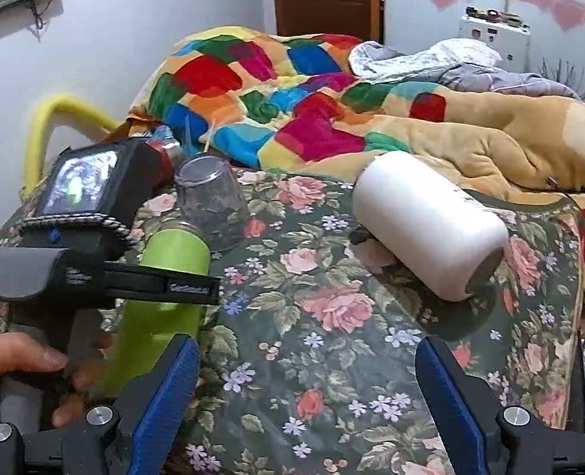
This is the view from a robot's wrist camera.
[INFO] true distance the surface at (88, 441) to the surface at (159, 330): 18 cm
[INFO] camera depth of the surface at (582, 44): 136 cm
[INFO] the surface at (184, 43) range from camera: 100 cm
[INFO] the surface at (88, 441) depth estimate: 6 cm
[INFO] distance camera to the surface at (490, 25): 135 cm
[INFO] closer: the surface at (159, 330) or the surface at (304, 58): the surface at (159, 330)
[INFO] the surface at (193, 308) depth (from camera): 26 cm
